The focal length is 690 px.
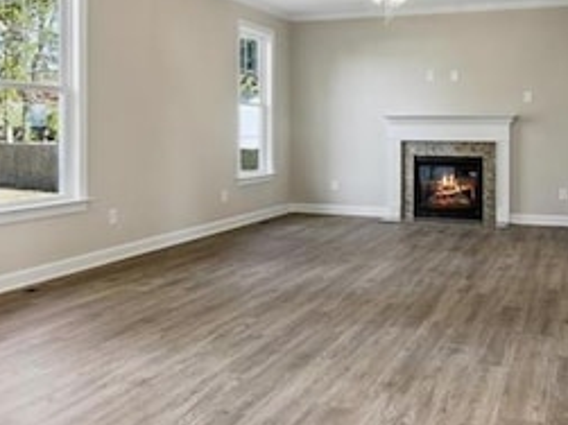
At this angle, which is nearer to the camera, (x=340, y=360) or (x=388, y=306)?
(x=340, y=360)

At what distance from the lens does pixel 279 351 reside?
3642 mm

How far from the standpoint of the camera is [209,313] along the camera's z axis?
4375 mm

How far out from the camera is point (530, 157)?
799 centimetres

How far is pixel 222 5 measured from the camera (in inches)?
291

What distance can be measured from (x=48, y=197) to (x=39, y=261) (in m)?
0.48

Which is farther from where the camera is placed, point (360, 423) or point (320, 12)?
point (320, 12)

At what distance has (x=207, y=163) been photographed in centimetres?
730

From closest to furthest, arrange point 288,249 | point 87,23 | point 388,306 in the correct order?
point 388,306 < point 87,23 < point 288,249

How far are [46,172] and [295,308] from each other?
227 centimetres

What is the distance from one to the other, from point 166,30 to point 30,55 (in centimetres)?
165

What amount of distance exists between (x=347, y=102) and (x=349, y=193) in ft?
3.84

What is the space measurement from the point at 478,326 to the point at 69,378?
2239mm

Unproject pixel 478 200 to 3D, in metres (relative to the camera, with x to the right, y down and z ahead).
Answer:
(2.35, -0.17, 8.29)

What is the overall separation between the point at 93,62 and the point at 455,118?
4.47 metres

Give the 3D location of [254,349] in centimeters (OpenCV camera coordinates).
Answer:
(-15, 69, 368)

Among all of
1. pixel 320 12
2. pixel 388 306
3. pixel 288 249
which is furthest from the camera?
pixel 320 12

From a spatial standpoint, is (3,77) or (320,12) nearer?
(3,77)

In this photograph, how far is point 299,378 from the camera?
3.25 meters

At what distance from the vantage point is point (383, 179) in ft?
28.7

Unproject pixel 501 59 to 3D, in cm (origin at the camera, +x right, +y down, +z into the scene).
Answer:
(258, -183, 799)

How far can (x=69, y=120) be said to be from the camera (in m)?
5.42

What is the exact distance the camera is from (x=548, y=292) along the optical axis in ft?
15.9
